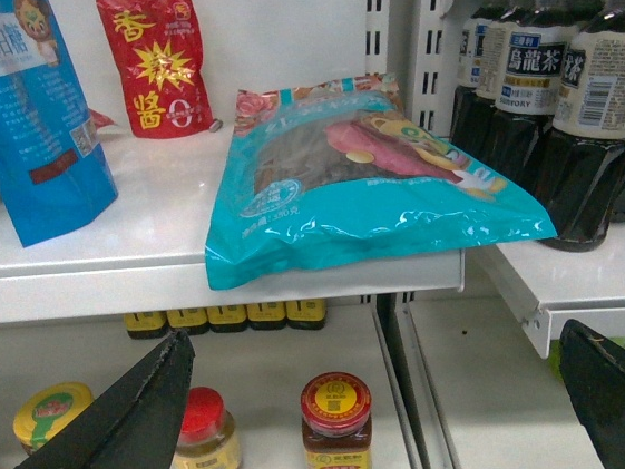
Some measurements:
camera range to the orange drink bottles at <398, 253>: no orange drink bottles visible
the red pouch at <154, 65> observed depth: 51.0 cm
pixel <350, 97> camera distance: 46.4 cm
